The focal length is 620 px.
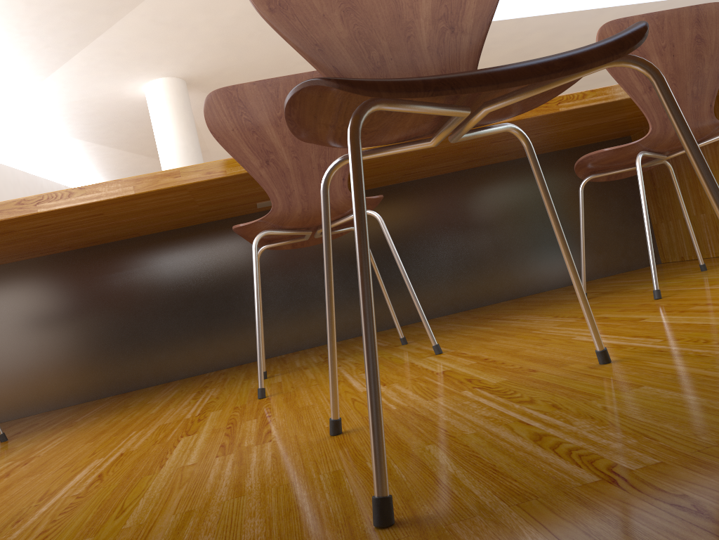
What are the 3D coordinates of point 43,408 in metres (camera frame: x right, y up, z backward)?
(-1.14, -0.50, -2.25)

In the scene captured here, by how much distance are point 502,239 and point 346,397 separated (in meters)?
1.57

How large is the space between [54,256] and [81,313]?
23 centimetres

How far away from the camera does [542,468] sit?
548 millimetres

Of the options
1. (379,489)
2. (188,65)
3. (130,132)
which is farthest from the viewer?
(130,132)

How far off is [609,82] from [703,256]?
8166 mm

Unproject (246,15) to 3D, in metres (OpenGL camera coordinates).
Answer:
(-1.00, 2.26, -5.54)

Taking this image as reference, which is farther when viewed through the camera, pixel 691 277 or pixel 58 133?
pixel 58 133

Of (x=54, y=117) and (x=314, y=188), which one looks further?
(x=54, y=117)

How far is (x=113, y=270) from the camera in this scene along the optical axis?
91.1 inches

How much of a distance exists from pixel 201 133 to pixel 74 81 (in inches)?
95.5

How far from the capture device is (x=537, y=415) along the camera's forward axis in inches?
28.4

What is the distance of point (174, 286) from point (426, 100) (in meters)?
1.89

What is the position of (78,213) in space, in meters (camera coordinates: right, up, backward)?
(-0.77, 0.15, -1.71)

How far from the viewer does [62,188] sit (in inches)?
314

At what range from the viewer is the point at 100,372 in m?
2.29

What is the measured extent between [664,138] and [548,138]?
669mm

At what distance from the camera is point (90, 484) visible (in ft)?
2.95

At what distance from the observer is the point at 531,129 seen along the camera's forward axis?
1994 mm

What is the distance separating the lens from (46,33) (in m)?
4.99

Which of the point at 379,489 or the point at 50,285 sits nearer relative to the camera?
the point at 379,489

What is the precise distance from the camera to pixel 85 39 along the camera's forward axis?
5.26m

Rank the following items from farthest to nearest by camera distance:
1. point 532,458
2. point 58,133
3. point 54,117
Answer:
point 58,133, point 54,117, point 532,458
